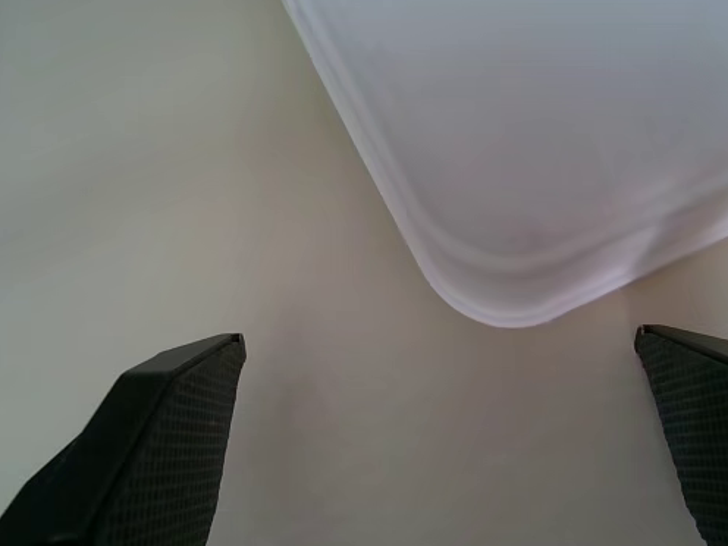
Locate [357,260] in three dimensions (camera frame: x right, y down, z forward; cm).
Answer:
(-0.1, -0.3, 12.2)

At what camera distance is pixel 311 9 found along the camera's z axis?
5.29 inches

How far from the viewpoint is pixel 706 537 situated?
0.08m

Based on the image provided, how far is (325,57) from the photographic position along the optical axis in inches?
5.04

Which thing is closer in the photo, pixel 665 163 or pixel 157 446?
pixel 157 446

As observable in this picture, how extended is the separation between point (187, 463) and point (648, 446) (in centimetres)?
7.1

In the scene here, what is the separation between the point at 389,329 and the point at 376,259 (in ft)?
0.06

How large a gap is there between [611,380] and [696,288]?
0.03 m

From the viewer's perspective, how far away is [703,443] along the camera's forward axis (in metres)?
0.08

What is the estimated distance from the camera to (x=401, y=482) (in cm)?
9.6

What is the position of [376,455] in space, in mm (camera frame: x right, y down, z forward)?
(2, 32, 99)

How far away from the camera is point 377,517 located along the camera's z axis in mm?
93

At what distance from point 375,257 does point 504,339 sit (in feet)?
0.11

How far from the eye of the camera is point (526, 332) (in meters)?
0.10

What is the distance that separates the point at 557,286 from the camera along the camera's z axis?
0.10m

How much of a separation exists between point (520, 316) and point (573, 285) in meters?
0.01

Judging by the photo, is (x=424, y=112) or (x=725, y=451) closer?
(x=725, y=451)

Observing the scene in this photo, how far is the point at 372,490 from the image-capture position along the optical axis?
0.10 meters

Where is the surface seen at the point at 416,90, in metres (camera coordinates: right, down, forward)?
(0.010, -0.036, 0.115)

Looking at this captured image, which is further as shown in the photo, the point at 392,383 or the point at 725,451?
the point at 392,383
